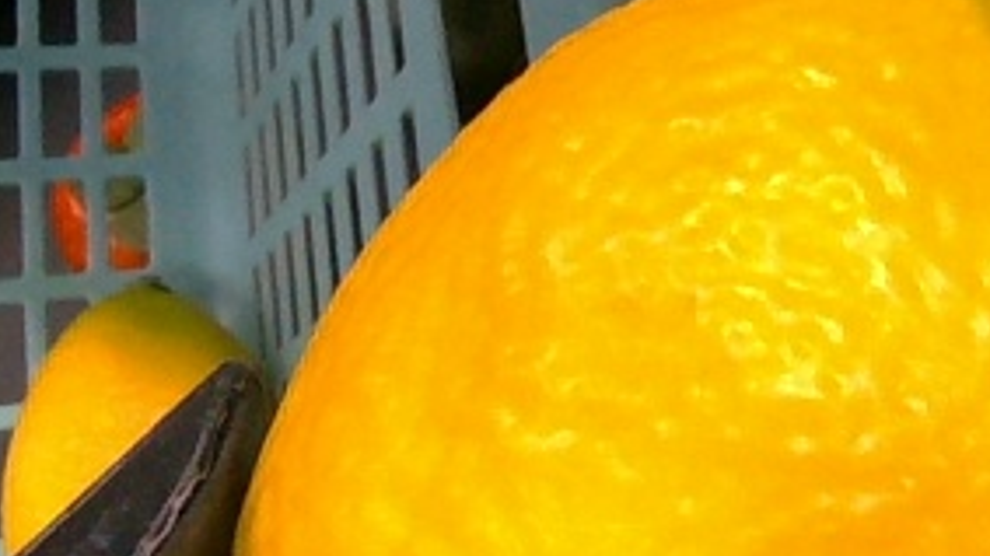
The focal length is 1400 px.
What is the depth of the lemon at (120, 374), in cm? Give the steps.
Actual size ≈ 4.9 cm
Edge pixels: (6, 468), (201, 309)
Apparent size = √((201 − 6)² + (468 − 309)²) = 252 px
Distance = focal length × actual size ÷ apparent size = 1400 × 4.9 ÷ 252 = 27.2 cm
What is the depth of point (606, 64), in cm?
8.2
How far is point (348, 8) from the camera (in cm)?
24.7
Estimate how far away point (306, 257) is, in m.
0.276
